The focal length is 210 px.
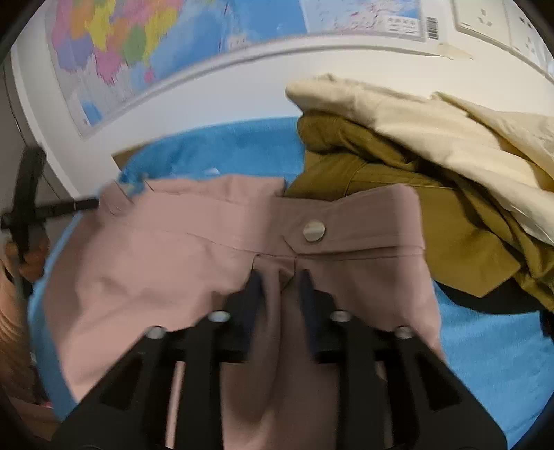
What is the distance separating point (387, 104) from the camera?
0.123m

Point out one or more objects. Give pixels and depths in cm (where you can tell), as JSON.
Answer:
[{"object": "pink trousers", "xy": [193, 257]}, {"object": "metal button", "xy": [314, 231]}, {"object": "olive garment", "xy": [456, 236]}, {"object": "wall map", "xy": [145, 45]}, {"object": "cream garment", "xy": [432, 128], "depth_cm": 10.4}]

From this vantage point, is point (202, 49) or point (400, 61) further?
point (202, 49)

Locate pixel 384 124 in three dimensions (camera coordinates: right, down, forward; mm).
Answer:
(75, -71, 123)

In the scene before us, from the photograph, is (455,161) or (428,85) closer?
(455,161)

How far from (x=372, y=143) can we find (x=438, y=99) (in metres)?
0.066

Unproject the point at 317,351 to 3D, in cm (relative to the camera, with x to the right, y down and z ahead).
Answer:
(1.4, 4.2, 6.2)

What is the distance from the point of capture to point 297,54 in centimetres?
20.3

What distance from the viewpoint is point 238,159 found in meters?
0.332

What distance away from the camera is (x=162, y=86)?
0.975ft

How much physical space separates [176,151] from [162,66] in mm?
184

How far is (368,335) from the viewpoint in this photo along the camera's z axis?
0.205 ft

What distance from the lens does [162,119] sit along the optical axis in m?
0.371

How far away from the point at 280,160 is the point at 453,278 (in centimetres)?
25.9

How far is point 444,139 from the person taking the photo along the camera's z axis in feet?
0.325

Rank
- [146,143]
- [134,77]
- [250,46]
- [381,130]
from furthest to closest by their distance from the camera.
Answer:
1. [146,143]
2. [134,77]
3. [250,46]
4. [381,130]

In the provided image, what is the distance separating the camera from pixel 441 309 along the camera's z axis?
0.120 meters

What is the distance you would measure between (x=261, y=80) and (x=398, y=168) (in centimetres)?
23.2
